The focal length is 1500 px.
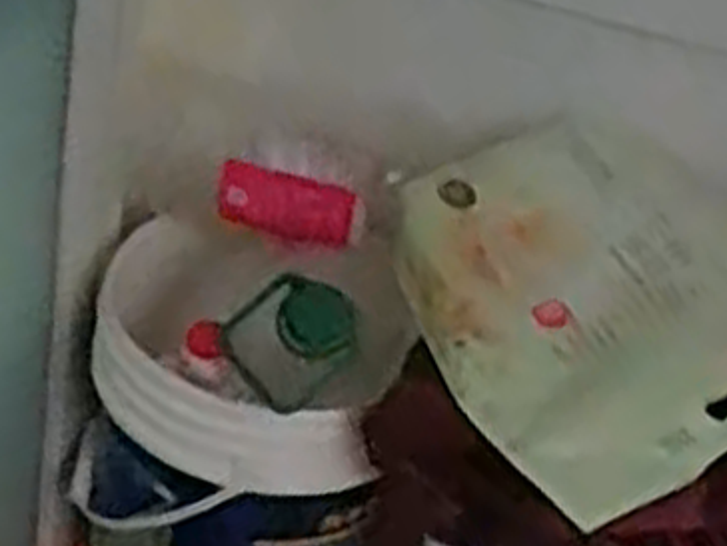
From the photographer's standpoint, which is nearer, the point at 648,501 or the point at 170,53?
the point at 648,501

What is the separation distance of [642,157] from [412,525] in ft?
1.164

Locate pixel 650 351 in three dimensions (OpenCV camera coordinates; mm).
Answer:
(198, 53, 1093)

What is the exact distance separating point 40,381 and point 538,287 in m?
0.455

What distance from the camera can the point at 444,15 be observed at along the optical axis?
4.459 ft

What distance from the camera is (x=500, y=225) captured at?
1179mm

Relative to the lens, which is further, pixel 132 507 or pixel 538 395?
pixel 132 507

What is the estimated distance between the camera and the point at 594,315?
1.120m

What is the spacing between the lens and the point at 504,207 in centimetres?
122.2

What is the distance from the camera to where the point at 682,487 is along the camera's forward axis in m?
1.032

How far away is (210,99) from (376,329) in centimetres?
32.5

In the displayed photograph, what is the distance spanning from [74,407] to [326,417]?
29.6 cm

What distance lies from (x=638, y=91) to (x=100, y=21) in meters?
0.501

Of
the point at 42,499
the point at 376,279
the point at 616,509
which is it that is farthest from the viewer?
the point at 42,499

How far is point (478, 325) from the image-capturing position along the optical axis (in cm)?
113.7

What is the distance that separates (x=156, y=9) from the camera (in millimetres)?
1269

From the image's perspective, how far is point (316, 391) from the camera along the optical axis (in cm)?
112.9

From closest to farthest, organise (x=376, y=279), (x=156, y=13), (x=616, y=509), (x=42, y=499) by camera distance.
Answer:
1. (x=616, y=509)
2. (x=376, y=279)
3. (x=156, y=13)
4. (x=42, y=499)

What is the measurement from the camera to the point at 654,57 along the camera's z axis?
1.410 m

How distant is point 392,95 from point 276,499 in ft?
1.325

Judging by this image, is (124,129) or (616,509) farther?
(124,129)

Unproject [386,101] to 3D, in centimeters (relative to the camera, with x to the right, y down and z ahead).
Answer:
(2.1, -15.9, 139.4)

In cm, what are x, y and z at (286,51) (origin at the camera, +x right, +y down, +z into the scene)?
(-6.8, -19.8, 132.9)
